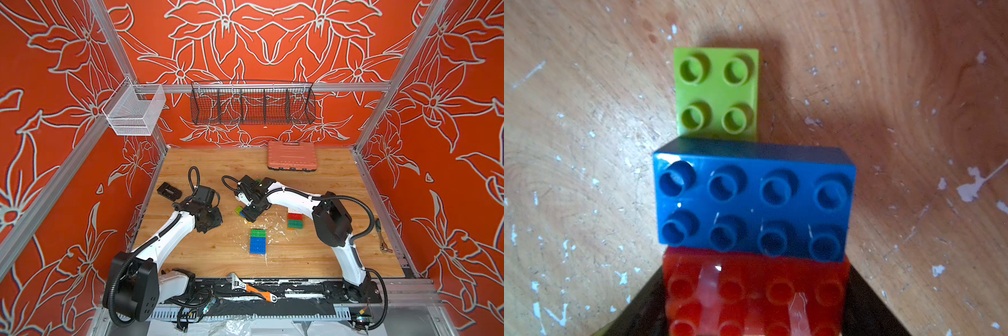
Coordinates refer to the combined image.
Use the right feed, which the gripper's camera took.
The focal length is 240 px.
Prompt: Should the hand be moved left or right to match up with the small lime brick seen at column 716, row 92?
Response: left

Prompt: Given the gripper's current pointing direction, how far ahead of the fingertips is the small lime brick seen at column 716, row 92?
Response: 2.4 cm

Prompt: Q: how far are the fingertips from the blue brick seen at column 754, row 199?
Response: 3.9 cm

